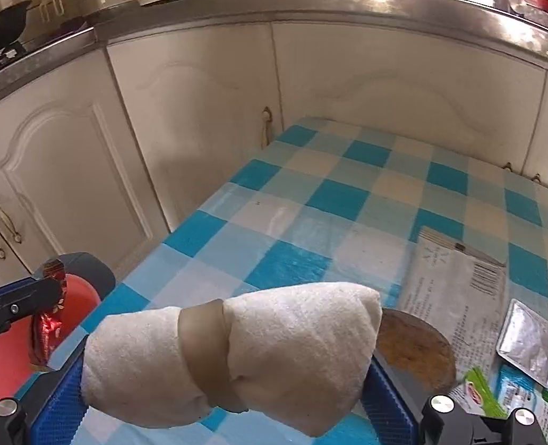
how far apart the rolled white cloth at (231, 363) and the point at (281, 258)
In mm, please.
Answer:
196
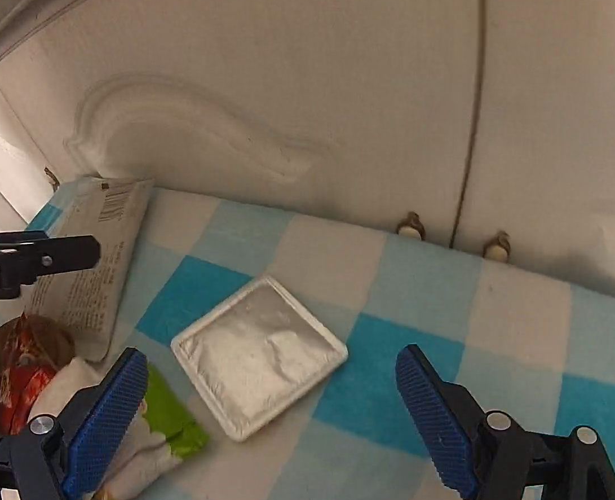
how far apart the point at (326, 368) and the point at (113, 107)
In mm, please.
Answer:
246
